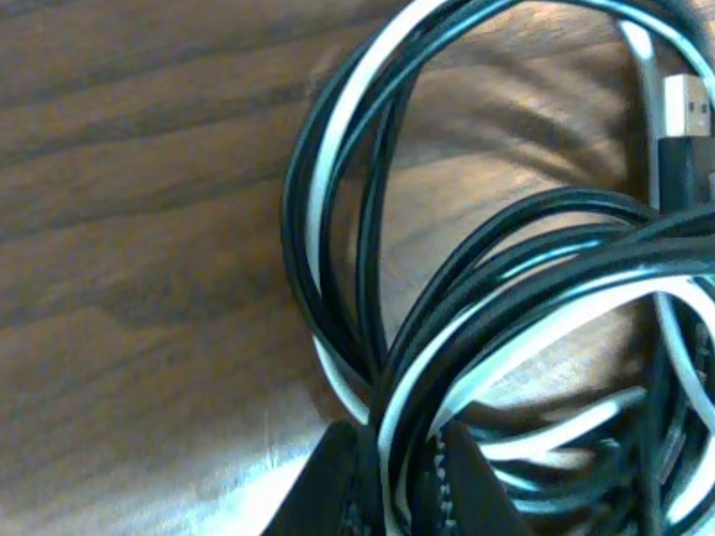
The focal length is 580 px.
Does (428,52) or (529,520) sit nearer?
(428,52)

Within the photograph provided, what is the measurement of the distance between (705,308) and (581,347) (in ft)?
0.110

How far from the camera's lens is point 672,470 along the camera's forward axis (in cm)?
11.5

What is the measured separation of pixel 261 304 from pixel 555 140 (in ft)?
0.231

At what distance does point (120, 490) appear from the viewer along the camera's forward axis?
4.46 inches

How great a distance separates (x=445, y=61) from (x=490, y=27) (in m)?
0.012

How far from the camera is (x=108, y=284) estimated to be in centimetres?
11.0

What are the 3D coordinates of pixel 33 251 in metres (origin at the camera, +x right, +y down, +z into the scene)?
(-0.058, -0.003, 0.107)

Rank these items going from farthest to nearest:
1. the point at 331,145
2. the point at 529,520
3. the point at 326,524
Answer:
the point at 529,520
the point at 331,145
the point at 326,524

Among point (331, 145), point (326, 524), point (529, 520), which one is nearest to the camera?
point (326, 524)

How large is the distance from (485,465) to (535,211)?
0.186 feet

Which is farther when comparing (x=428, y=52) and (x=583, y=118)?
(x=583, y=118)

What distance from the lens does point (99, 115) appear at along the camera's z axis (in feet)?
0.352

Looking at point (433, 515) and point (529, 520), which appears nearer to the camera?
point (433, 515)

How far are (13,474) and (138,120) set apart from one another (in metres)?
0.068

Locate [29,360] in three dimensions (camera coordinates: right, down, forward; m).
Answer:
(-0.059, 0.016, 0.109)

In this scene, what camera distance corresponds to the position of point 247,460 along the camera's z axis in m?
0.117

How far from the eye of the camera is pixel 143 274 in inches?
4.36

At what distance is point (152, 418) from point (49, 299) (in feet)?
0.095

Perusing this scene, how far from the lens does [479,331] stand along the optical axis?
3.12 inches

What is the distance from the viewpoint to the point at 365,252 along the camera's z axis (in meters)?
0.110

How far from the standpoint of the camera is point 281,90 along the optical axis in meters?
0.112

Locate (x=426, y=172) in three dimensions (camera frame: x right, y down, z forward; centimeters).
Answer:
(1.4, -2.0, 11.8)
